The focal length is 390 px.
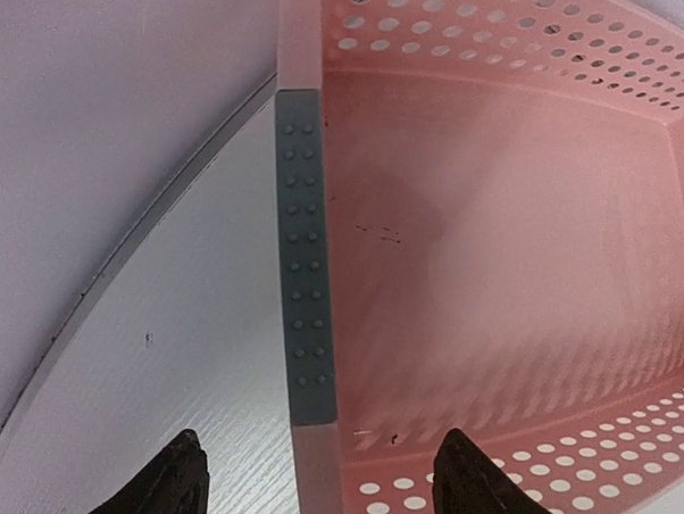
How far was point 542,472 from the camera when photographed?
0.135 metres

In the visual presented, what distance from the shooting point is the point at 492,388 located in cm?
17.8

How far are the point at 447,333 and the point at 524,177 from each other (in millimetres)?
94

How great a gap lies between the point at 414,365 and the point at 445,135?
0.368 ft

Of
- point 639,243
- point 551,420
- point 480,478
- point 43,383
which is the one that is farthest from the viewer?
point 639,243

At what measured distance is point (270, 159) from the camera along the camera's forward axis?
172 millimetres

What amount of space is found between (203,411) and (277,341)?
48 mm

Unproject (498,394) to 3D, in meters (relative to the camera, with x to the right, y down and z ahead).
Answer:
(0.079, 0.069, 0.178)

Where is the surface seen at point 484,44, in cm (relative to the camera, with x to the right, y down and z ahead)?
(6.6, -9.6, 15.1)

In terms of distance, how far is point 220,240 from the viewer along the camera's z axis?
16.7 centimetres

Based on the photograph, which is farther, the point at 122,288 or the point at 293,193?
the point at 122,288

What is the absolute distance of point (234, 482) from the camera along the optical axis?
159 mm

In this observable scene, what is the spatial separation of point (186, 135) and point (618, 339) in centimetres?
26.6

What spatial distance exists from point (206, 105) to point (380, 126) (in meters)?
0.083

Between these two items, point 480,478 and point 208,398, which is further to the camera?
point 208,398

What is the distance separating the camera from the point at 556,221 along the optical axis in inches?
7.61

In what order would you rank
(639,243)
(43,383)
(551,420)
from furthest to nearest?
1. (639,243)
2. (551,420)
3. (43,383)

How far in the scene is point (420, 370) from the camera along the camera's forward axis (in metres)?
0.173

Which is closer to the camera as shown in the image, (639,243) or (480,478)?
(480,478)

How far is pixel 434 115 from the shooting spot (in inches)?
7.16

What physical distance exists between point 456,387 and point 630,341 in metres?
0.128

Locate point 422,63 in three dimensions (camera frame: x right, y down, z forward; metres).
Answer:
(0.039, -0.093, 0.169)

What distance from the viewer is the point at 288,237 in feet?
0.276
